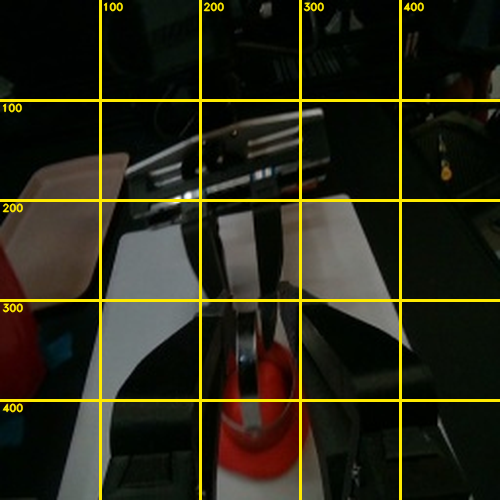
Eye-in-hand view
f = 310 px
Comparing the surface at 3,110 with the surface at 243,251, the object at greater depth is the surface at 3,110.
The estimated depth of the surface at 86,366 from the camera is 26 centimetres.
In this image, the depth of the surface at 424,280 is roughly 28 centimetres.
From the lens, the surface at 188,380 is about 8 centimetres away.
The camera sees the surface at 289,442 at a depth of 19 centimetres.
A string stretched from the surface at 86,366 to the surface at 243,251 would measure 16 centimetres.
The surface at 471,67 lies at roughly 50 centimetres from the camera.
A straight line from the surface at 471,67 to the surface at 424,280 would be 39 centimetres long.
